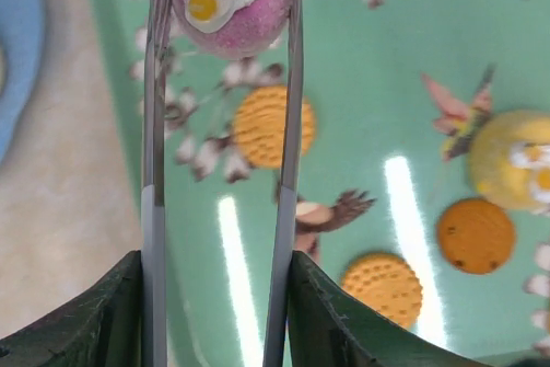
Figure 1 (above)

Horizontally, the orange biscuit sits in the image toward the right.
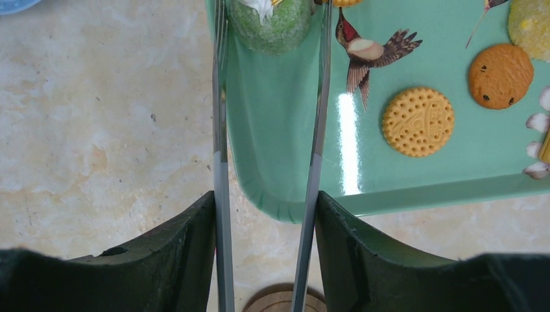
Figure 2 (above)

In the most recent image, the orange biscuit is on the right.
